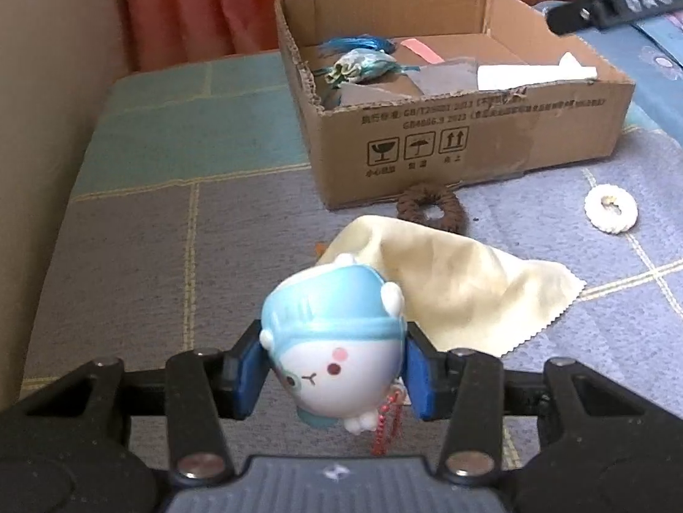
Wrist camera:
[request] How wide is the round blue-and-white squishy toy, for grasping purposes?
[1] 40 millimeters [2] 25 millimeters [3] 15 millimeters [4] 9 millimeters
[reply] [1]
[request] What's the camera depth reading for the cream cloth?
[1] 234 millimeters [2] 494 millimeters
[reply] [1]
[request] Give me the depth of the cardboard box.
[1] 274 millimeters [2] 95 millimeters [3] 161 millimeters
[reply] [1]
